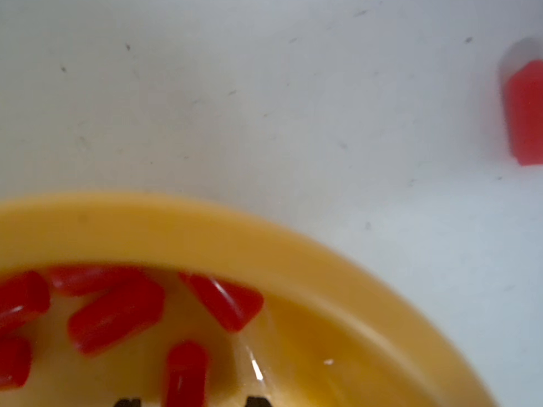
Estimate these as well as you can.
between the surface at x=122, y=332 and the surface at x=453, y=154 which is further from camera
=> surface at x=453, y=154
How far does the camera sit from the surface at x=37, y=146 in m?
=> 0.084
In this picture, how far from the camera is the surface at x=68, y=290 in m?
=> 0.086
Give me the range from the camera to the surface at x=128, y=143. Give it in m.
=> 0.089
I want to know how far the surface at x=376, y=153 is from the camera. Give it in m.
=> 0.104
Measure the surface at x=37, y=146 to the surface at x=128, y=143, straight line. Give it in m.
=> 0.023
